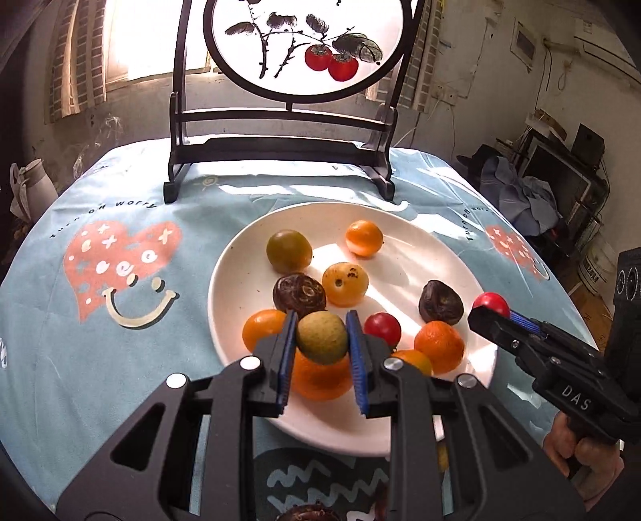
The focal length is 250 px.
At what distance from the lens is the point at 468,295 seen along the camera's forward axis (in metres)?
0.23

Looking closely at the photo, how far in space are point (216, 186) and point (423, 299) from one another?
302 mm

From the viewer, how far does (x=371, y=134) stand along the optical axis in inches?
16.51

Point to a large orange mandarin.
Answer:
[321, 381]

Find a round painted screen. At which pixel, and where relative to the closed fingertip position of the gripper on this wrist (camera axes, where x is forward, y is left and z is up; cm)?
[305,44], offset (12.4, 2.2, 33.1)

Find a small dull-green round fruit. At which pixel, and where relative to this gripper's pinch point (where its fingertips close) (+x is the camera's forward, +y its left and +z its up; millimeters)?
[321, 338], offset (-27, -1, -2)

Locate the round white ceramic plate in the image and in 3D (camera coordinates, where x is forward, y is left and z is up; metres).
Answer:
(224, 281), at (0.181, 0.075, -0.021)

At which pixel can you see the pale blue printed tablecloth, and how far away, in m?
[120, 209], 0.246 m

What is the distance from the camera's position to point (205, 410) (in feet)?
0.21

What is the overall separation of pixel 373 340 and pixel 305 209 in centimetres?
19.5

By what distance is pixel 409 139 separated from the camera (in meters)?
0.98

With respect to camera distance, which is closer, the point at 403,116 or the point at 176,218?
the point at 176,218

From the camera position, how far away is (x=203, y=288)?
0.20 metres

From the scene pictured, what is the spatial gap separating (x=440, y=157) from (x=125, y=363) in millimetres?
1369

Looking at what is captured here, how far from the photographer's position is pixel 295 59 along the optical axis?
27.0cm

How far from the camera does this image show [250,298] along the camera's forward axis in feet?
0.64

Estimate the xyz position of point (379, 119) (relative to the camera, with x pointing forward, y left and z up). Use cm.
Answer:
(38.4, -10.5, 24.0)

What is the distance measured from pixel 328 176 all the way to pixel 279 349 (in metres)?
0.35

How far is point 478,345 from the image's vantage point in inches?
7.12

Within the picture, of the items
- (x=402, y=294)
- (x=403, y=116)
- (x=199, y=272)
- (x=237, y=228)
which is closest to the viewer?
(x=199, y=272)

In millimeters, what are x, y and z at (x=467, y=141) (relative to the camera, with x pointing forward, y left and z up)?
(1073, -806, 617)

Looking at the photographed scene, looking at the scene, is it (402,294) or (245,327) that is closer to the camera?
(245,327)
